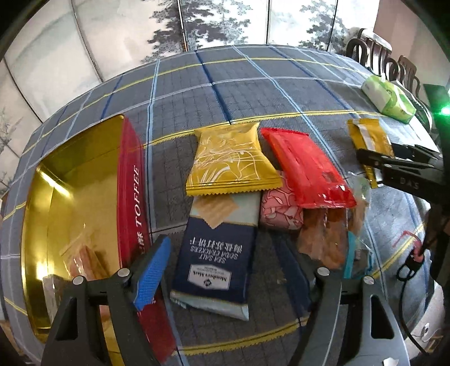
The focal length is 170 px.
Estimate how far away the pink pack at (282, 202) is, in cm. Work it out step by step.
Actual span ≈ 4.1 cm
Edge pixels: (280, 229), (284, 177)
Span in pixels = sqrt((284 - 280)^2 + (229 - 177)^2) = 52 px
Depth = focal length * actual span / span in pixels = 170 * 4.1 / 52 = 13.4 cm
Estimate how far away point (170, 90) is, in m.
0.247
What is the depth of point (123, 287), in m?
0.061
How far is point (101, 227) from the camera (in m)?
0.145
